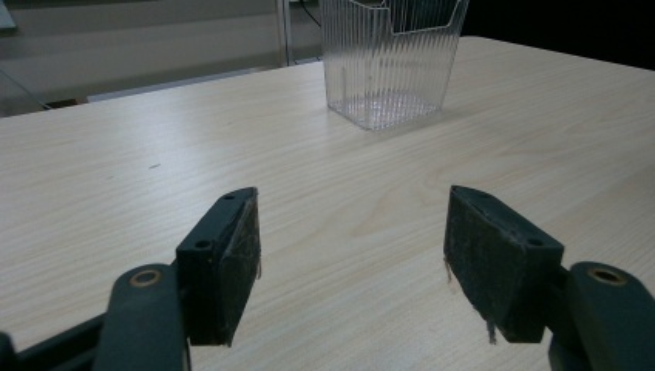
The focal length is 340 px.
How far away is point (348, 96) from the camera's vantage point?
1.037 feet

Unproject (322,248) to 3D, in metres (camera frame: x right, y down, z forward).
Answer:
(-0.002, 0.036, 0.192)

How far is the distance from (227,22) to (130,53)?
15.40 inches

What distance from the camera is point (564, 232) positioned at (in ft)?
0.657

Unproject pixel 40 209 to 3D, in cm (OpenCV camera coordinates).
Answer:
(-19.1, 1.7, 22.3)

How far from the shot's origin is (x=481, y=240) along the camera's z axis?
0.271 ft

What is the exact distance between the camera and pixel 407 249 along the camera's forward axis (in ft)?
0.623

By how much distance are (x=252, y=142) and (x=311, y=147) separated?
0.054 meters

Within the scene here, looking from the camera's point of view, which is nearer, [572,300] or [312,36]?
[572,300]

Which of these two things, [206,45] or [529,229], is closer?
[529,229]

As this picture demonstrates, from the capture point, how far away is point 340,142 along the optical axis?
29.6cm

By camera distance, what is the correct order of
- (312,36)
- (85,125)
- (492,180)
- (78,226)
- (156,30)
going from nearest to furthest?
(78,226)
(492,180)
(85,125)
(156,30)
(312,36)

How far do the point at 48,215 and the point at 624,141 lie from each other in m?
0.458

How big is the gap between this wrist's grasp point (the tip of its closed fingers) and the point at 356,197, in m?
0.119

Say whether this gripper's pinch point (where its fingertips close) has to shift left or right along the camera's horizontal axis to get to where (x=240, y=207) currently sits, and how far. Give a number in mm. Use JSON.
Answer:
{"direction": "left", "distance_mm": 33}

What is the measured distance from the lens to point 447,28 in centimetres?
29.1

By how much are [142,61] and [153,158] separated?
4.041 feet

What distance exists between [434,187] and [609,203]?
0.376 ft

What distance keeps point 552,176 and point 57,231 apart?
341 mm

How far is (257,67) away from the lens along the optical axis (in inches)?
60.03

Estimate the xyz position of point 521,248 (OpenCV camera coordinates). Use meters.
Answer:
(0.040, 0.013, 0.068)

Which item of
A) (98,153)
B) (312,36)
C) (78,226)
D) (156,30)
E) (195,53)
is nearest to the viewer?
(78,226)

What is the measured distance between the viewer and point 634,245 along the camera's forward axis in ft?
0.630

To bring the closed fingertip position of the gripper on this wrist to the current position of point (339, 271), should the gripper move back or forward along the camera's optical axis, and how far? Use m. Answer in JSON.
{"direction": "forward", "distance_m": 0.065}

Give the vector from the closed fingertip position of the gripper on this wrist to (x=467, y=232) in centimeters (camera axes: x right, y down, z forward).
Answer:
(2.7, 0.6, -2.3)

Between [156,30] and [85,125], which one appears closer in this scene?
[85,125]

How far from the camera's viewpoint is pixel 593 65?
47.3cm
